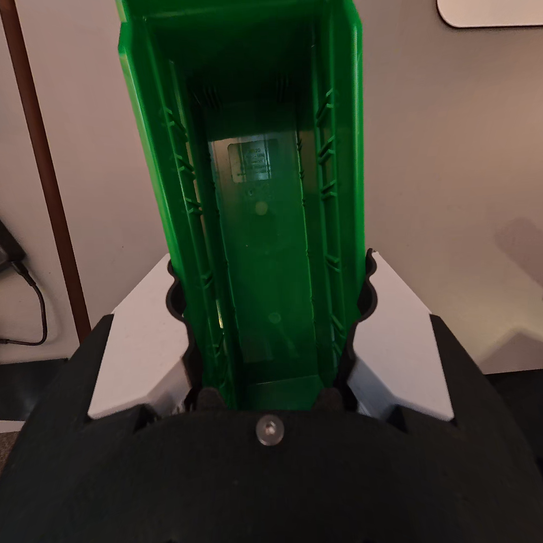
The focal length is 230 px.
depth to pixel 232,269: 8.3 inches
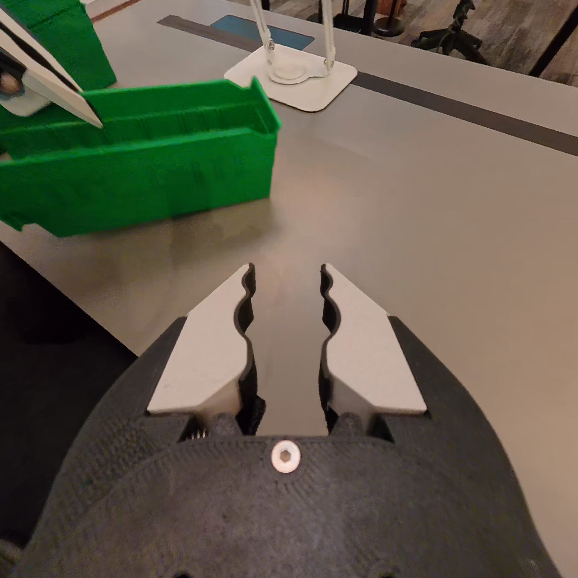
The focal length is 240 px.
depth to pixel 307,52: 19.7 inches
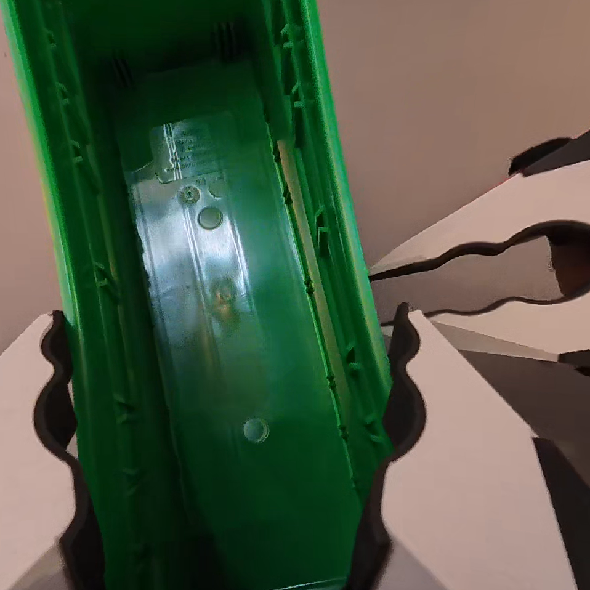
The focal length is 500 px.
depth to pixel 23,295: 14.8 inches
